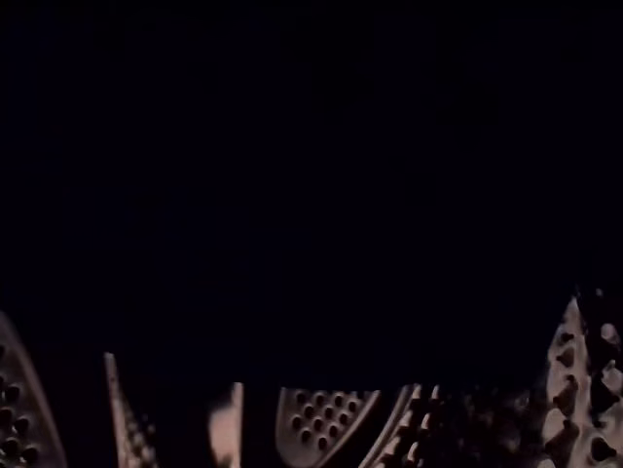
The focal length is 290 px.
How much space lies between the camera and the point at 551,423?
0.146m

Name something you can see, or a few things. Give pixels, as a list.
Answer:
- silver metal drum [327,429]

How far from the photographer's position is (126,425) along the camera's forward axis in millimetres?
77

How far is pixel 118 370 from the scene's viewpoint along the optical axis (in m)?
0.080

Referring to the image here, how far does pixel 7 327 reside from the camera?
0.104m

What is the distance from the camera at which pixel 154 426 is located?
7.9cm

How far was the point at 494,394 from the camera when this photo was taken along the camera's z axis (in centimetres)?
9.0

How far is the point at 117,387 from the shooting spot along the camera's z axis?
7.9 centimetres

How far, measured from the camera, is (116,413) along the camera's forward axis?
7.7 cm
